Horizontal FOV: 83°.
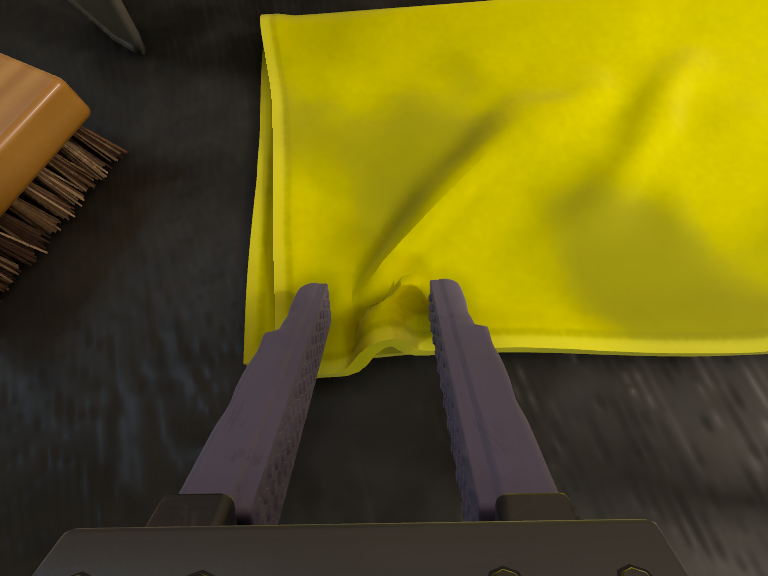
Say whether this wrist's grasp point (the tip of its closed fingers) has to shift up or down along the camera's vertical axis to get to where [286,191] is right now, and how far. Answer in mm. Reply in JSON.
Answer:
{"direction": "up", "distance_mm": 48}

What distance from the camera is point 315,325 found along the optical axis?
5.42 inches

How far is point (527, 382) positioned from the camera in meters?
0.169

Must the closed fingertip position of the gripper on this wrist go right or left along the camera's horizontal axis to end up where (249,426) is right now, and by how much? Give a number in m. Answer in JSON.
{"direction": "left", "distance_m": 0.027}

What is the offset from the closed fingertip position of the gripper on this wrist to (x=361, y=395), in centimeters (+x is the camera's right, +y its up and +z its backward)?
(-0.7, -3.7, -0.2)

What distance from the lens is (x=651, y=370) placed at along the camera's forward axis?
0.169 meters

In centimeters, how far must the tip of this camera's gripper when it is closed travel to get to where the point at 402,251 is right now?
2.3

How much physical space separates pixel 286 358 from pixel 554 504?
7.2 cm

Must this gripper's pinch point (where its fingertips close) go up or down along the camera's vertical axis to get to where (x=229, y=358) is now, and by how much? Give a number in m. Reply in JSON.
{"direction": "down", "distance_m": 0.024}

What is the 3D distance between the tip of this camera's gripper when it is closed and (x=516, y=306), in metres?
0.055

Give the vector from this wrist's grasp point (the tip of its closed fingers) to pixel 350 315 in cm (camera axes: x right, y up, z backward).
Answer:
(-1.2, -0.6, -0.6)

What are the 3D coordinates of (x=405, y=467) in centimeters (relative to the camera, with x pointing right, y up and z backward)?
(0.8, -6.6, -16.1)

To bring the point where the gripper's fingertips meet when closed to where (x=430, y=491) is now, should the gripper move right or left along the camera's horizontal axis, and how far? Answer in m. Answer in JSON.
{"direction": "right", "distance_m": 0.019}

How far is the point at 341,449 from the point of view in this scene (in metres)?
0.164

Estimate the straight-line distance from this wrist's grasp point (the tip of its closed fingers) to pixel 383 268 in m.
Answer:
0.014

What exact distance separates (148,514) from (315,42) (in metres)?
0.223

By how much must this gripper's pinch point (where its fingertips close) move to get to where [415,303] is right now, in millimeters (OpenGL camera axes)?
(14, -1, -4)

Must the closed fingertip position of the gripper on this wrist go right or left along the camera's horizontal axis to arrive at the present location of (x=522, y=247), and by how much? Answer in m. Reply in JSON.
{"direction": "right", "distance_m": 0.060}

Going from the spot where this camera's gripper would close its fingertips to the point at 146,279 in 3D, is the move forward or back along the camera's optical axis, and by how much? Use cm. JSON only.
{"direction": "forward", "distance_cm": 2.4}

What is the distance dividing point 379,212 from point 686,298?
0.128 metres
